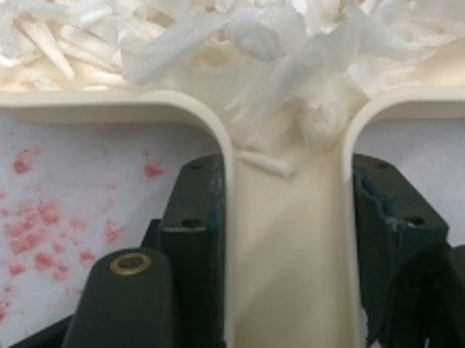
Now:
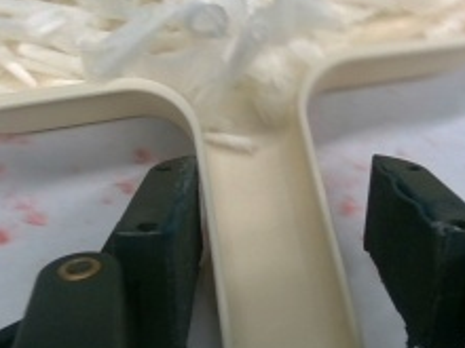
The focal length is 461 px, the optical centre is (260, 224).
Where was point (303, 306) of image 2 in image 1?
out of view
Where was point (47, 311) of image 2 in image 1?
on the gripper
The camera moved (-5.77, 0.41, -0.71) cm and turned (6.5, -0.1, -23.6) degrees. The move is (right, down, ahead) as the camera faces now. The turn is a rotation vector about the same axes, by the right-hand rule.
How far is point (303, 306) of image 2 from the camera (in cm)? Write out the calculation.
Same point in image 1: out of view, so can't triangulate
Depth ≈ 10.4 cm
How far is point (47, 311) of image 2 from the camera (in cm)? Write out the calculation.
Same point in image 1: it moves with the camera, so can't triangulate
Depth ≈ 6.4 cm
